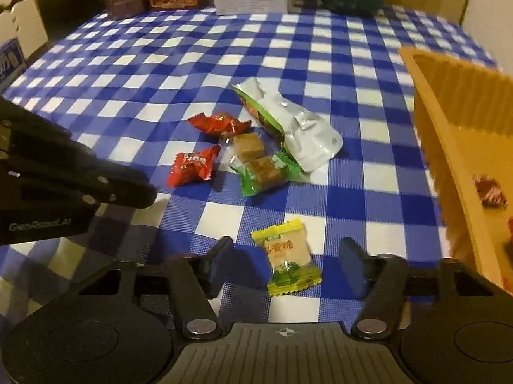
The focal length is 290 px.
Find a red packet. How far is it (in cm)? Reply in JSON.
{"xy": [190, 166], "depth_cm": 19.6}
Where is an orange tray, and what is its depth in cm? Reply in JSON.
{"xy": [479, 121], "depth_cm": 25.2}
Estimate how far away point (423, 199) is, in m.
0.199
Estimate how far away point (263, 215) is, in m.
0.188
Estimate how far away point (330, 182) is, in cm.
20.9
